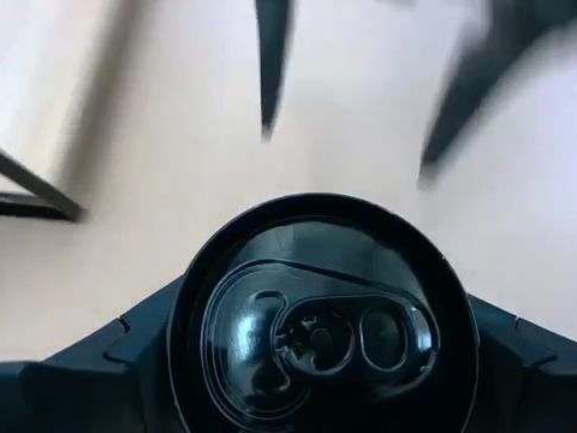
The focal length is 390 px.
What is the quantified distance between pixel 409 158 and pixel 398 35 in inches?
4.40

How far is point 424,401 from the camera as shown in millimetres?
70

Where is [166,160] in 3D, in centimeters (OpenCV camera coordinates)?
(-9.1, -4.2, 28.7)

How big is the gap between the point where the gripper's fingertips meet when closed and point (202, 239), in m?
0.17

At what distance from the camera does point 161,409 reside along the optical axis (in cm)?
7.0

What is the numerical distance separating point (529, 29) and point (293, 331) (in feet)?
0.54

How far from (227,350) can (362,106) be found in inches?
10.22

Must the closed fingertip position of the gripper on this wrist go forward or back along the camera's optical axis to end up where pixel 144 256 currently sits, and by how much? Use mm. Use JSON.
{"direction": "forward", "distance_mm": 152}

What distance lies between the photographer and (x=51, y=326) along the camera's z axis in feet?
0.81

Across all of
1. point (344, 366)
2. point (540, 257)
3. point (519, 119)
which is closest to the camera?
point (344, 366)

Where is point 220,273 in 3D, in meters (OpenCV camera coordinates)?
(-0.014, 0.011, 0.077)

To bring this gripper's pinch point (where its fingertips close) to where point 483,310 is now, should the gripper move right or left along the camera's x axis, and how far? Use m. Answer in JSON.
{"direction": "right", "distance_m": 0.035}

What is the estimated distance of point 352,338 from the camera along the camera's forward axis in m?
0.07

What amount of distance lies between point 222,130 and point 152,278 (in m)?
0.12

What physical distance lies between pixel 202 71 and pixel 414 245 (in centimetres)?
28.3

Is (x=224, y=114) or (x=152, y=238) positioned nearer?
(x=152, y=238)

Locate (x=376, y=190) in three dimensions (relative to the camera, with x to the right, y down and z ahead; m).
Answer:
(0.061, -0.018, 0.274)

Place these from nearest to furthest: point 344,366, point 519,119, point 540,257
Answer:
point 344,366 < point 540,257 < point 519,119

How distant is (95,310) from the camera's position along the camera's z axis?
249mm

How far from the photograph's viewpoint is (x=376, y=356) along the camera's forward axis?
70mm

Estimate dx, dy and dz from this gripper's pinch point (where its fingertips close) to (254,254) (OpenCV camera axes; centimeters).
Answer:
(-1.2, -1.3, -3.1)

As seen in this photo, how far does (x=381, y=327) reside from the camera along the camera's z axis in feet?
0.23

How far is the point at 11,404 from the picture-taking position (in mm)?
35

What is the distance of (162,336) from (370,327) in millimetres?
38

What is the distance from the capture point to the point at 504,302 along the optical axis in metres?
0.25

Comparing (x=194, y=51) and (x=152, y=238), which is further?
(x=194, y=51)
